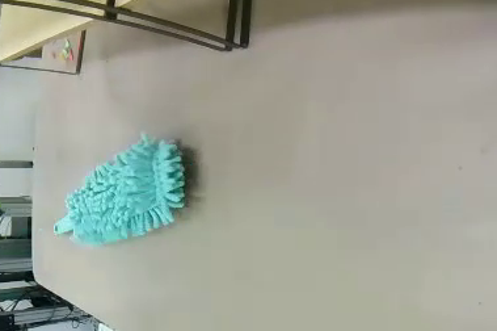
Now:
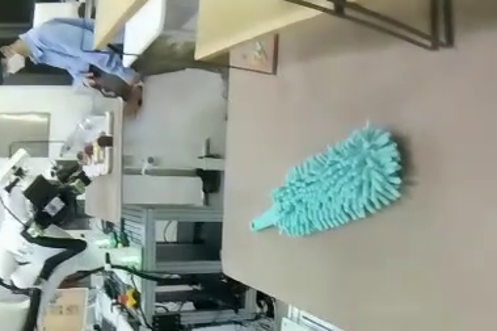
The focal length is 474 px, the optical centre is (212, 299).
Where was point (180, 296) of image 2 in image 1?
[16, 293]
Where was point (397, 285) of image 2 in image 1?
[187, 301]
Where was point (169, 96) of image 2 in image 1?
[8, 85]
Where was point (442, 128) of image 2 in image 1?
[230, 135]
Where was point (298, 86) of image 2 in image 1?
[98, 86]
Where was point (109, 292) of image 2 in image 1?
out of view
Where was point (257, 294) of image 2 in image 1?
hidden
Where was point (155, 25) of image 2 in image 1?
out of view
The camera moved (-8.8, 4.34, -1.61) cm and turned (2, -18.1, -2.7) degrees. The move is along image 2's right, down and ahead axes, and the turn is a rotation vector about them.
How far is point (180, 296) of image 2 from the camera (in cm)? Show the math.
In image 1: (16, 293)
Lens distortion: too large to triangulate
Depth ~ 251.0 cm
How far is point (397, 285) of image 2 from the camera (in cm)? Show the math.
In image 1: (187, 301)
Lens distortion: too large to triangulate
Depth ~ 58.4 cm
